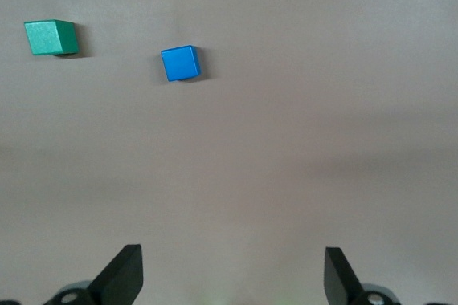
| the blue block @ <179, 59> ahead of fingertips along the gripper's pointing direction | 348 mm |
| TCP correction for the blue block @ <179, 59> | 109 mm to the left / 149 mm up |
